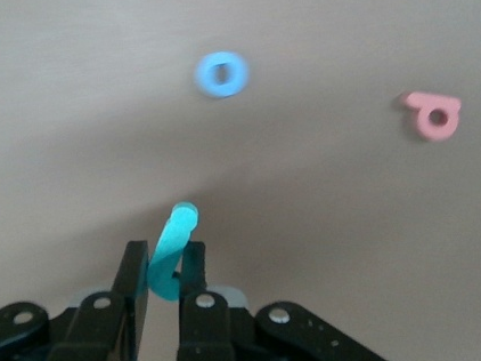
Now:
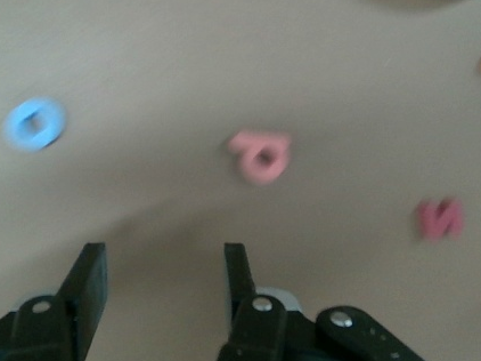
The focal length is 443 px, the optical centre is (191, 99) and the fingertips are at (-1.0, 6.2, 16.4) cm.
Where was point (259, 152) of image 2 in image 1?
[429, 113]
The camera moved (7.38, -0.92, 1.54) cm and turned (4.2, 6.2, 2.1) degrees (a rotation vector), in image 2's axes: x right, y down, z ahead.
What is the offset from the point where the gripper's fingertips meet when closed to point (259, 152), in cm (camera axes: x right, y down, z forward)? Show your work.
In image 1: (429, 113)
Lens distortion: small
Without the rotation = (429, 113) rotated by (-4.2, -6.2, -2.1) degrees = (372, 137)
Shift in x = 372 − 259 = 113 px
Pixels from centre = 372 − 191 = 181 px
Depth = (focal length × move right − pixels from centre × move ahead) ÷ shift = (443 × 7.38 − 181 × 1.54) ÷ 113 = (3269.34 − 278.74) ÷ 113 = 2990.6 ÷ 113 = 26.5 cm
Right of the camera = (x − centre x) × depth ÷ focal length = (259 − 191) × 26.5 ÷ 443 = 4.1 cm
Down from the camera = (y − centre y) × depth ÷ focal length = (152 − 99) × 26.5 ÷ 443 = 3.2 cm
Offset = (right, down, depth) − fingertips = (4.1, 3.2, 26.5) − (-1.0, 6.2, 16.4) = (5.1, -3.0, 10.1) cm
Between the fingers? no
